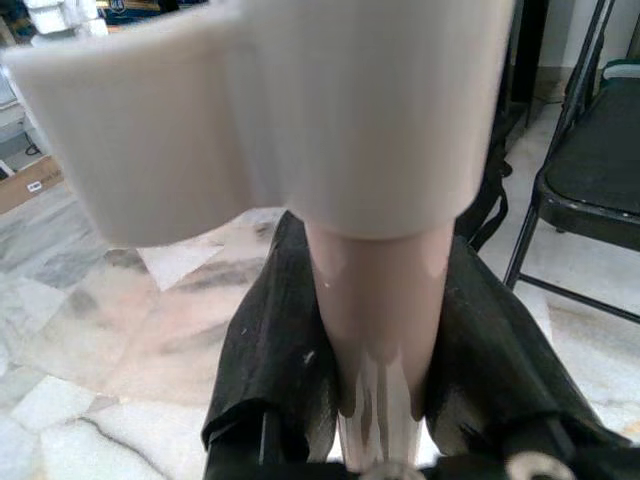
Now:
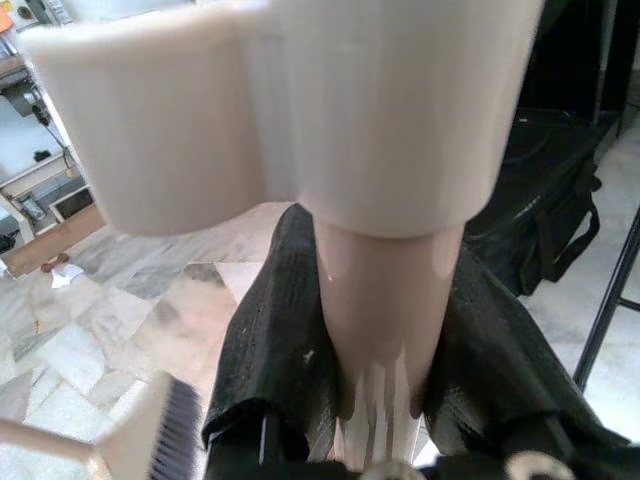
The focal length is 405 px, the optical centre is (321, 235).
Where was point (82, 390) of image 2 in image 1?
out of view
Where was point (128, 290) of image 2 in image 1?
[39, 279]
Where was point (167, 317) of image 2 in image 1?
[83, 307]
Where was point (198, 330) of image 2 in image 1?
[117, 319]
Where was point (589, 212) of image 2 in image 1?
[500, 196]
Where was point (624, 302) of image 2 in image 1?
[524, 277]
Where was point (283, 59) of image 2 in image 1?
moved
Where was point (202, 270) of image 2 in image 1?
[124, 256]
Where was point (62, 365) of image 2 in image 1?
out of view
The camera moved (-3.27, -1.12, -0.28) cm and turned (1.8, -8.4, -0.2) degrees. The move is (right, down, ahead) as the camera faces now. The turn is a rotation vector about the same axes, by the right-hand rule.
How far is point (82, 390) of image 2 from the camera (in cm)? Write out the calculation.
Same point in image 1: out of view, so can't triangulate
Depth by eye ≈ 103.9 cm
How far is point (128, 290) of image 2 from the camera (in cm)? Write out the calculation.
Same point in image 1: (39, 279)
Lens distortion: small
Corrected for the turn = (39, 279) rotated by (-1.8, 8.4, 0.2) degrees = (119, 287)
Disparity in x = 119 - 128 = -9 px, too small to triangulate
Depth by eye ≈ 131.4 cm
